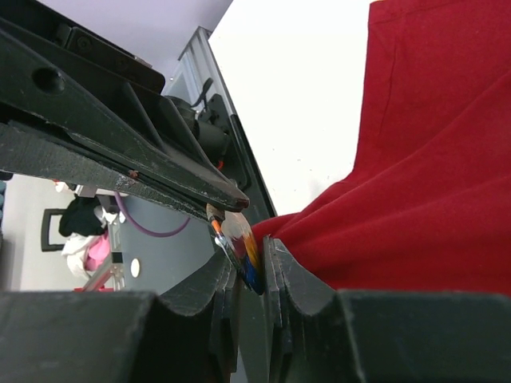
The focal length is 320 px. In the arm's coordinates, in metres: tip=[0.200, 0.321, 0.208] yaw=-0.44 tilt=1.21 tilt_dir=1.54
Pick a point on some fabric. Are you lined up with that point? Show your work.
Fabric: pixel (417, 221)
Where the gripper would land if lowered vertically: (398, 236)
Gap right in the picture ≈ 0.015 m
Gap up in the picture ≈ 0.012 m
Picture right, in the arm's axes = (cos(yaw), sin(yaw)) = (cos(-0.44), sin(-0.44)) = (0.905, -0.426)
Picture up, in the arm's axes = (-sin(yaw), cos(yaw)) = (0.426, 0.905)
Move = gap right · picture right + gap up · picture up = 0.015 · (0.905, -0.426) + 0.012 · (0.426, 0.905) = (0.019, 0.004) m
Target = tip + move = (0.200, 0.321) + (0.019, 0.004) = (0.219, 0.325) m
Distance to move = √(0.019² + 0.004²) = 0.019 m
Lined up (within 0.02 m)? 0.019 < 0.02, so yes
